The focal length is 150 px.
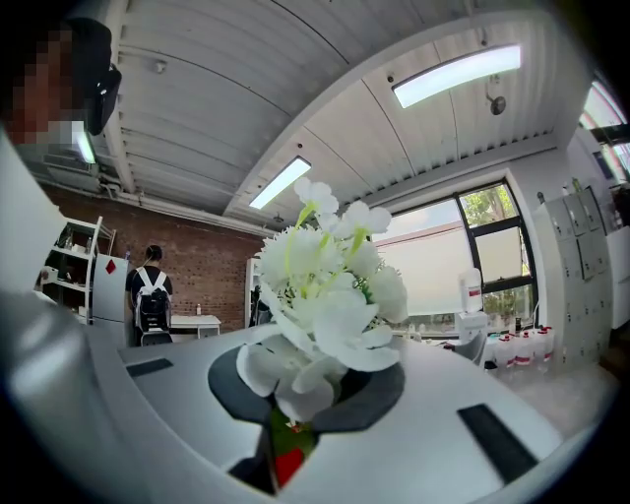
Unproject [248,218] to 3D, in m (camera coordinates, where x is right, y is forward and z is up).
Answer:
(-1.488, 3.378, 0.723)

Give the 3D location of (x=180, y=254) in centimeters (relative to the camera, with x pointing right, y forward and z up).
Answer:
(-244.9, 228.2, -11.7)

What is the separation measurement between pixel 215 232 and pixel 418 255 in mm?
3933

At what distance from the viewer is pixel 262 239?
3.597 metres

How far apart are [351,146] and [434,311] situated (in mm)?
2716

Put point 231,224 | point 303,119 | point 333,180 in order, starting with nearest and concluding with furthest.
point 303,119
point 333,180
point 231,224

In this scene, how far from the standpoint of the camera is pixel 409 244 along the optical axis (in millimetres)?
2367

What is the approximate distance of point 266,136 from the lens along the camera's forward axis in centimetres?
144.6

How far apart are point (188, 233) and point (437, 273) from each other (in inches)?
177.33

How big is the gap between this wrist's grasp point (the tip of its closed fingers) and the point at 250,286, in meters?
3.092

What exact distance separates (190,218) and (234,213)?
97.9 centimetres

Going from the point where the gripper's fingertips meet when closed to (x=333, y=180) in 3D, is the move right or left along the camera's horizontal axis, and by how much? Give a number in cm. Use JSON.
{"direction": "right", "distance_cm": 36.1}

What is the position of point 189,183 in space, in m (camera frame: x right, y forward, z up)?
(-2.055, 1.998, 1.097)

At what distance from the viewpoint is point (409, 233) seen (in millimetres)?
2396

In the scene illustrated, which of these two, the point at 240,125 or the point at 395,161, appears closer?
the point at 240,125

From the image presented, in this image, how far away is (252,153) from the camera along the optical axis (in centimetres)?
166.0

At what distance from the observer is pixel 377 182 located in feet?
7.330

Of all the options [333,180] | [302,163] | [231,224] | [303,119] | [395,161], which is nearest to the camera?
[303,119]

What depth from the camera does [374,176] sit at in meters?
2.099

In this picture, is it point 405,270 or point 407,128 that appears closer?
point 407,128

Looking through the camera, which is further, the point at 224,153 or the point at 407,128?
the point at 224,153

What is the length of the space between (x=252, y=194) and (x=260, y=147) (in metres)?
1.055

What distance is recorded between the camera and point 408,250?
2365mm

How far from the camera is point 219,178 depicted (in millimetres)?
2031

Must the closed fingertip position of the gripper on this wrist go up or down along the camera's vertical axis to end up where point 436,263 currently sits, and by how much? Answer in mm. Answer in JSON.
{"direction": "down", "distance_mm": 190}

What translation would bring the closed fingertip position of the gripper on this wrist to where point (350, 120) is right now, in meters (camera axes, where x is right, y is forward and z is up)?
(0.426, 1.146, 1.391)

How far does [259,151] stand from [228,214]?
1908 millimetres
